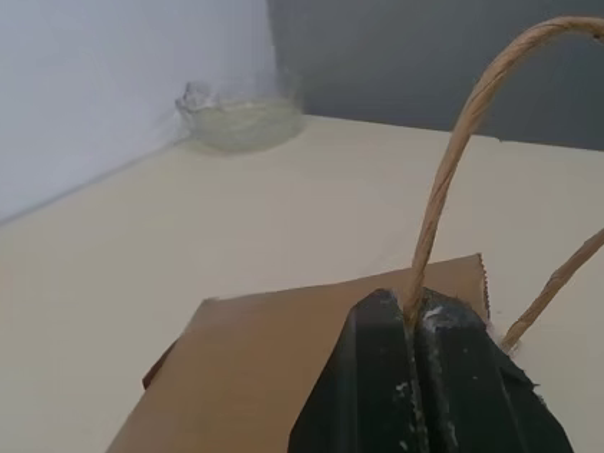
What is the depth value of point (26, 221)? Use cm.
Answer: about 65 centimetres
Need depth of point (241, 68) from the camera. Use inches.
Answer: about 34 inches
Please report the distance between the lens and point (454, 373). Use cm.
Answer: about 7 centimetres
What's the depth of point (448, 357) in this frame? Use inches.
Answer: about 3 inches
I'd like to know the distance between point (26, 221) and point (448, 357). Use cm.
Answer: about 66 centimetres
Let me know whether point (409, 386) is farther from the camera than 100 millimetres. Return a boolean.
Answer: false
